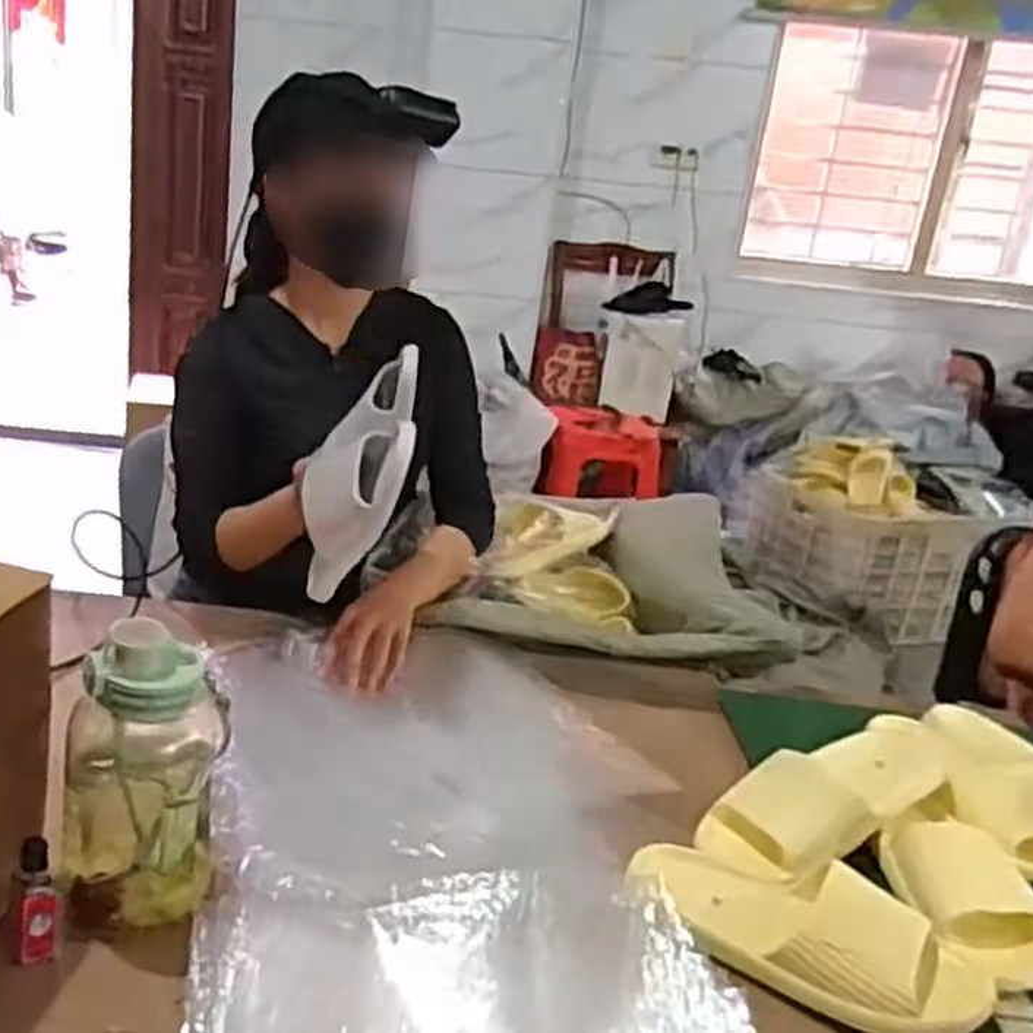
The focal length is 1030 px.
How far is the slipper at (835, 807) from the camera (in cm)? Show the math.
Opposite edges: (727, 863), (921, 725)
Physical size across the line of sight ≈ 21.5 cm
Apparent size = √((921 − 727)² + (863 − 725)²) = 238 px
Depth = focal length × physical size ÷ apparent size = 1030 × 21.5 ÷ 238 = 93.0 cm
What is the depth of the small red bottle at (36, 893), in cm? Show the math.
Opposite edges: (38, 836), (38, 963)
Physical size across the line of sight ≈ 8.5 cm
Apparent size = 963 − 836 = 127 px
Depth = focal length × physical size ÷ apparent size = 1030 × 8.5 ÷ 127 = 68.9 cm
